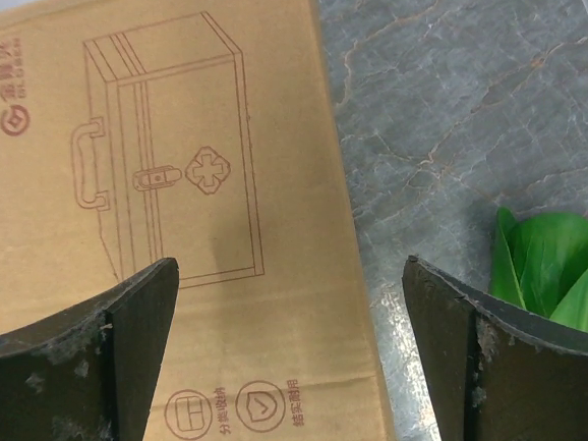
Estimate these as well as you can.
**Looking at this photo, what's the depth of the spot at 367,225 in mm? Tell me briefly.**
Roughly 356 mm from the viewpoint.

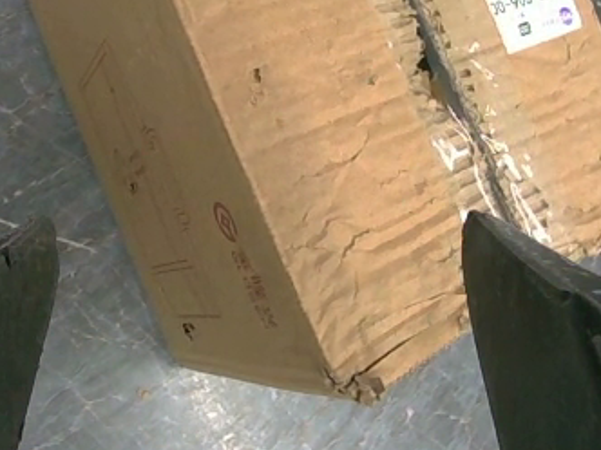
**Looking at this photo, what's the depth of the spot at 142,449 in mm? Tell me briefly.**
Roughly 380 mm from the viewpoint.

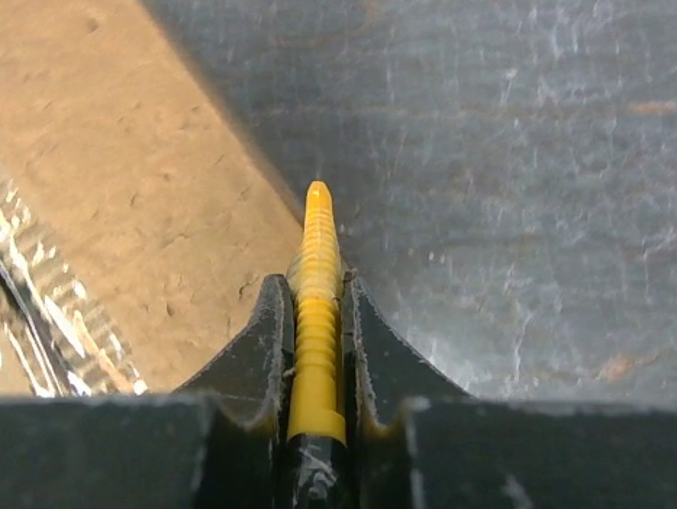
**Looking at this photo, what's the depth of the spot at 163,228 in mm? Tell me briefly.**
Roughly 190 mm from the viewpoint.

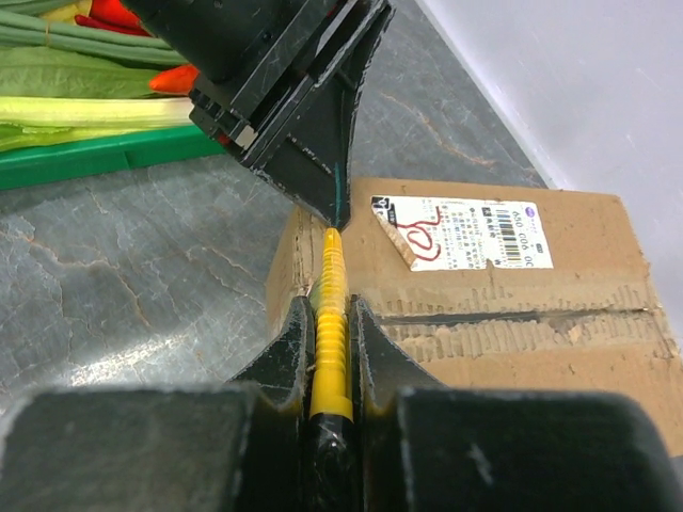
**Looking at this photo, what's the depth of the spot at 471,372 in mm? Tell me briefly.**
Roughly 240 mm from the viewpoint.

